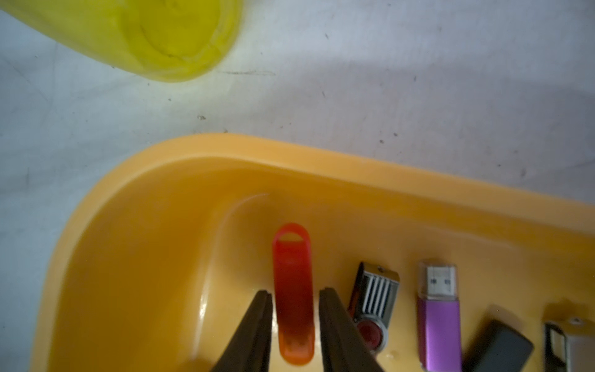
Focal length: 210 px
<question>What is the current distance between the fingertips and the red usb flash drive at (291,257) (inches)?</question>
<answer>0.9 in</answer>
